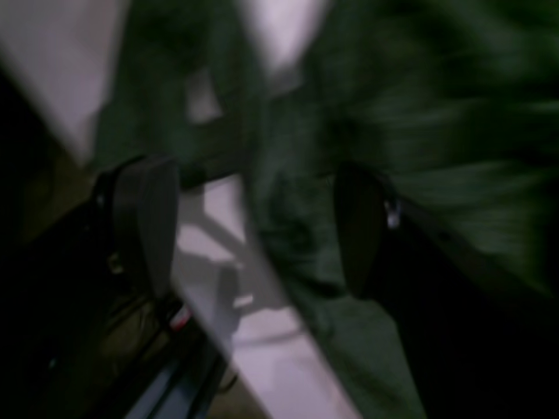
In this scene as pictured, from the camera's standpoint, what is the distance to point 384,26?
18.8 centimetres

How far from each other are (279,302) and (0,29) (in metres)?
0.26

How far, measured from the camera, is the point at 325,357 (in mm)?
213

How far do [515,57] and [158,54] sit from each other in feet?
0.68

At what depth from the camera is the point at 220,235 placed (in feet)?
0.67

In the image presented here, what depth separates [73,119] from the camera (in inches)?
7.89

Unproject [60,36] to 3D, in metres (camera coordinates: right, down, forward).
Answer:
(-0.142, -0.113, 0.195)

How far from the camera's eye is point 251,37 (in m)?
0.19

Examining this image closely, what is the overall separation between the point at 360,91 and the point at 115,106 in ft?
0.50

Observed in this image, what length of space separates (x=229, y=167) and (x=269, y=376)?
14.4 cm

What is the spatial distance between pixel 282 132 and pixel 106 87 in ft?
0.39

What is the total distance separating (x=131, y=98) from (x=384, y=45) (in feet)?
0.52

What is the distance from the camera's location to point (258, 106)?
0.19 meters

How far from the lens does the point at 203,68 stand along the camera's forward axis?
0.647ft

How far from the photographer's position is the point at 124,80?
19.8 cm

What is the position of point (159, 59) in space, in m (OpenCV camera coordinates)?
(-0.076, -0.095, 0.197)

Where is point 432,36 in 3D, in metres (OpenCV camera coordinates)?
(0.086, -0.098, 0.189)

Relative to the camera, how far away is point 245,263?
0.686 feet
